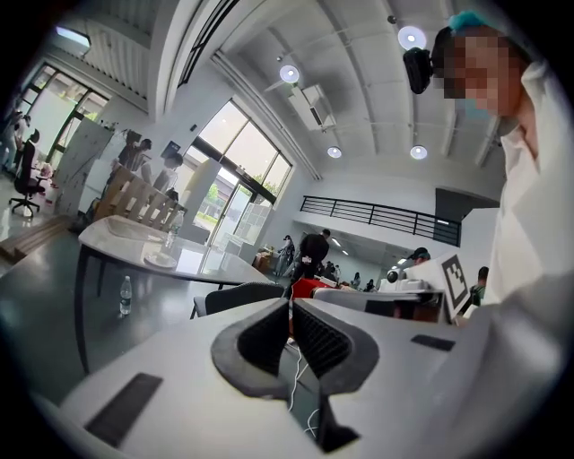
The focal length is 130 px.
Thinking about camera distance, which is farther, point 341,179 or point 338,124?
point 341,179

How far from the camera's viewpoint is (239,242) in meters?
3.35

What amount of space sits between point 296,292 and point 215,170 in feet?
7.54

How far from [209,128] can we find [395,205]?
6333 mm

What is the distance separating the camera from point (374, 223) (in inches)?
165.63

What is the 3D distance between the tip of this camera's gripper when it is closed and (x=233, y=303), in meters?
0.61

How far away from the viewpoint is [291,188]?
5530mm

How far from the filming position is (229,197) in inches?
157.33

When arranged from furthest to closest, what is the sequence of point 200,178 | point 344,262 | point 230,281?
1. point 344,262
2. point 200,178
3. point 230,281

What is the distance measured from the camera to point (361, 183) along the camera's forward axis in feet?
16.08

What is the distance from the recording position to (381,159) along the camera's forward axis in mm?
4668

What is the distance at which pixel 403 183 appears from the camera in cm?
394.3

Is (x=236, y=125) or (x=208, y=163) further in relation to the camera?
(x=236, y=125)

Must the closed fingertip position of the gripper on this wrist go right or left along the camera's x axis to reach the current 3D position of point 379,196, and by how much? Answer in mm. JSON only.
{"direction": "right", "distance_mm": 3327}

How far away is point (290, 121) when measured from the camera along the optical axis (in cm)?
432.5

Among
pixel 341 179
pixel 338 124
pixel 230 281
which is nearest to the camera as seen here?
pixel 230 281

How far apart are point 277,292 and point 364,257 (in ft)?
21.67

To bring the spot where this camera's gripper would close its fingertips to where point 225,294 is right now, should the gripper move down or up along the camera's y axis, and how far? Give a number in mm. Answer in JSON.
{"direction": "down", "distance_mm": 250}

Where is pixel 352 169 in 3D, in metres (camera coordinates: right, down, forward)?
(2.785, -2.657, 5.342)

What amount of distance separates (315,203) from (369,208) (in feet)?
7.39

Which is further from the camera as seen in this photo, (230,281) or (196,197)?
(196,197)

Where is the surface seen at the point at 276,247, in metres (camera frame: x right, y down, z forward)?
(-0.493, 0.736, 5.536)

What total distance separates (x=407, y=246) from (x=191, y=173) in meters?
6.55

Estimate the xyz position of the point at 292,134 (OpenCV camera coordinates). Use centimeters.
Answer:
(16.2, -370.9, 456.2)

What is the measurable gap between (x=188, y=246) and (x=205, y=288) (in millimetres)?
1575

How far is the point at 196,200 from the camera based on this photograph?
194.7 cm

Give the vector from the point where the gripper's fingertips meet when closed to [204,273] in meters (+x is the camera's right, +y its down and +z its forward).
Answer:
(-0.438, 0.172, 0.504)
